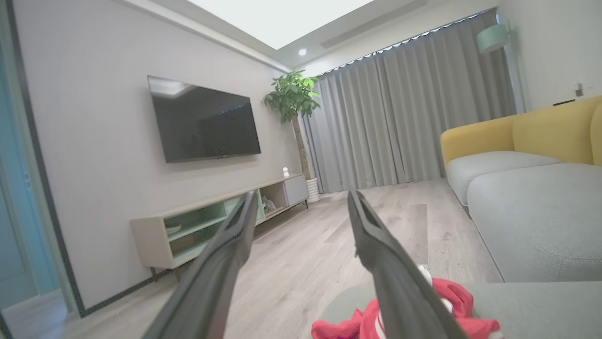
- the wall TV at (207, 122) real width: 0.7 m
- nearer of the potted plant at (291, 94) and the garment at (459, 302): the garment
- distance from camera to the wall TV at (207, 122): 2.2 m
